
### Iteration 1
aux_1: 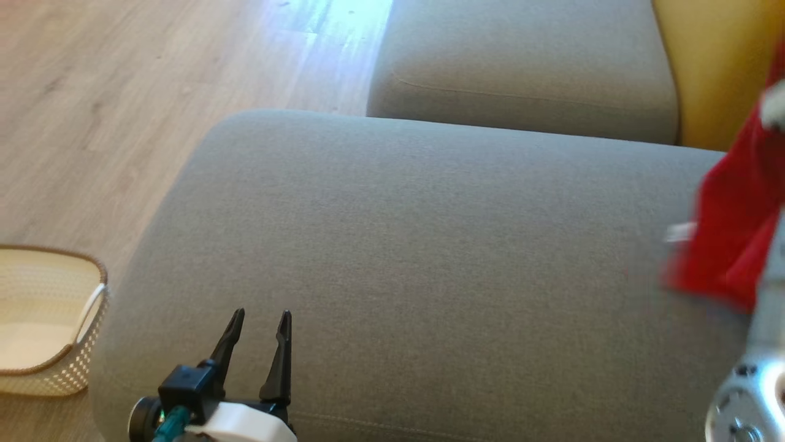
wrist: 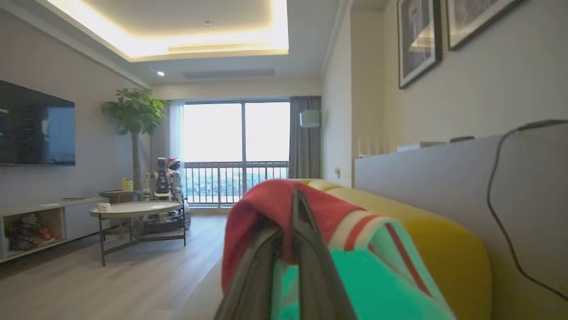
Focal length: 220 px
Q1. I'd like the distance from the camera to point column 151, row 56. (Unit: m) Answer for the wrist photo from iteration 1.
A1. 2.98m

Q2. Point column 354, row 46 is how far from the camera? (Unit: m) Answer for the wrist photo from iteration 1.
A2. 1.85m


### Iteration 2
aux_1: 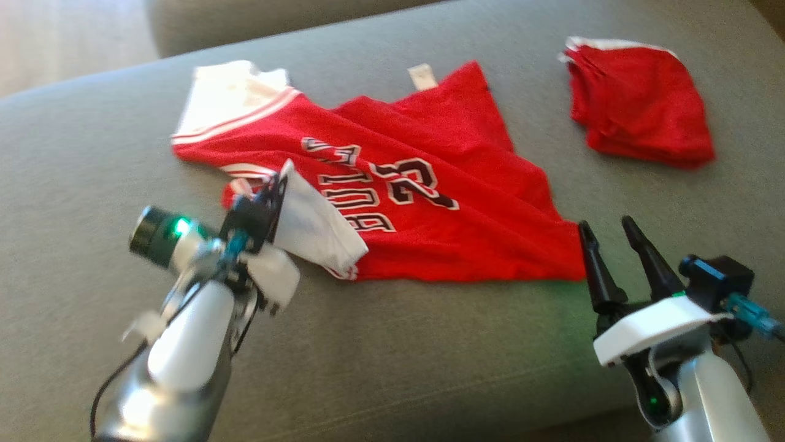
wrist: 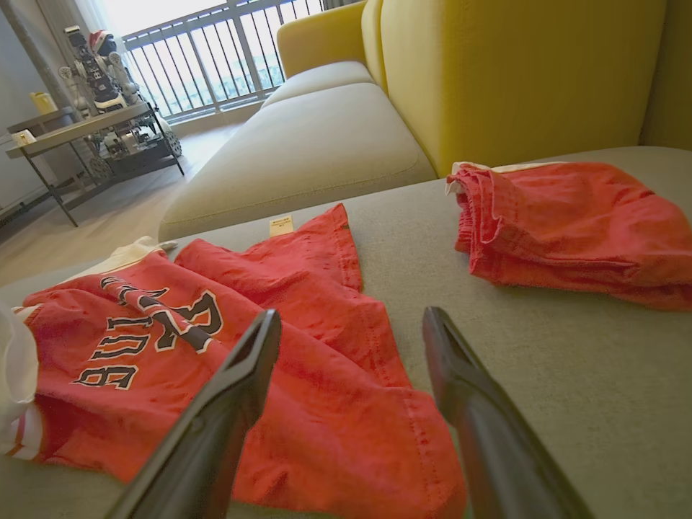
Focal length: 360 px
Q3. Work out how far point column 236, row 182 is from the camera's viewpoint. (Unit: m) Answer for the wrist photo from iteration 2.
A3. 0.73m

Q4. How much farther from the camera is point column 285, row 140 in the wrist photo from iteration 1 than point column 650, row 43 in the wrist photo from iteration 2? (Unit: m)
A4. 3.37m

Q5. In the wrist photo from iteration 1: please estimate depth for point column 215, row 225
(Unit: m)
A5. 3.15m

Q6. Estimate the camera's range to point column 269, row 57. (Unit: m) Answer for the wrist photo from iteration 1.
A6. 3.00m

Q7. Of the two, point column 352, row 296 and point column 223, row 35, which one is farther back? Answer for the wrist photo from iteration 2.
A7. Point column 223, row 35

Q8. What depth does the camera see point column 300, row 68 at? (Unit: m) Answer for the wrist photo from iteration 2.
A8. 2.55m

